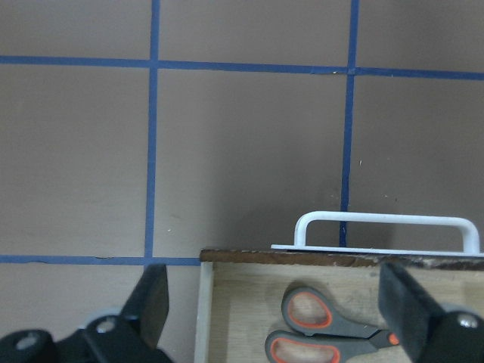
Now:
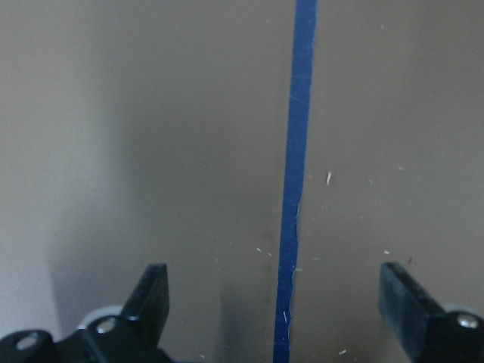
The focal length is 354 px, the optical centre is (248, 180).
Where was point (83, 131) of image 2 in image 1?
[259, 144]
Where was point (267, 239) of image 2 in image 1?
[335, 191]
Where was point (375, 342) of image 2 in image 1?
[385, 242]
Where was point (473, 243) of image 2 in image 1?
[421, 191]
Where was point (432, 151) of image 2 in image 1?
[399, 151]
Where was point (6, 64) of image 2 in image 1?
[231, 117]
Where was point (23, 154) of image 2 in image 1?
[232, 154]
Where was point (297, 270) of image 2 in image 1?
[349, 205]
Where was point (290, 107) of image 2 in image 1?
[344, 134]
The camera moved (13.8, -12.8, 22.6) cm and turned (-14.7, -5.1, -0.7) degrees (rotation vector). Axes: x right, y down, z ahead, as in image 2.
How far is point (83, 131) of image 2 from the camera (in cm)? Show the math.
Same point in image 1: (259, 144)
Lens distortion: small
Without the rotation = (259, 144) rotated by (14.7, 5.1, 0.7) degrees = (294, 47)
Parallax in x = 294 − 83 = 211 px
Pixels from centre = 294 − 248 = 46 px
Depth = (focal length × move right − pixels from centre × move ahead) ÷ parallax = (354 × 13.8 − 46 × 22.6) ÷ 211 = (4885.2 − 1039.6) ÷ 211 = 3845.6 ÷ 211 = 18.2 cm
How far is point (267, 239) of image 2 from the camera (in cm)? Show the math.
Same point in image 1: (335, 191)
Lens distortion: small
Without the rotation = (335, 191) rotated by (14.7, 5.1, 0.7) degrees = (373, 99)
Parallax in y = 99 − 239 = -140 px
Pixels from centre = 99 − 180 = -81 px
Depth = (focal length × move down − pixels from centre × move ahead) ÷ parallax = (354 × (-12.8) − (-81) × 22.6) ÷ (-140) = (-4531.2 − (-1830.6)) ÷ (-140) = -2700.6 ÷ (-140) = 19.3 cm
